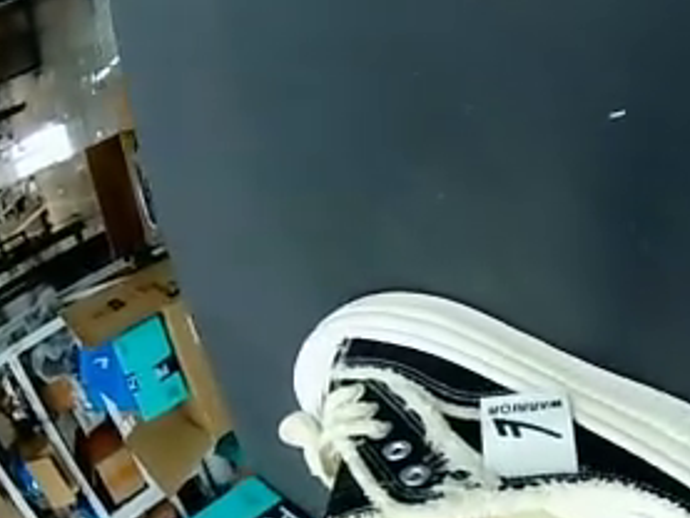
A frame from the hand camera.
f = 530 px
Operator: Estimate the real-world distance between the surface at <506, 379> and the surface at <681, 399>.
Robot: Around 7.2 cm.
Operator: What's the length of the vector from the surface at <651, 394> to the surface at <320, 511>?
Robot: Around 44.4 cm.
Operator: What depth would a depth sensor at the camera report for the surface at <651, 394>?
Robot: Around 17.2 cm.
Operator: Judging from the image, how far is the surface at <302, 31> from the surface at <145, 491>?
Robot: Around 293.9 cm.
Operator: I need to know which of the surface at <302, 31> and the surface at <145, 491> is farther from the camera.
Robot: The surface at <145, 491>.
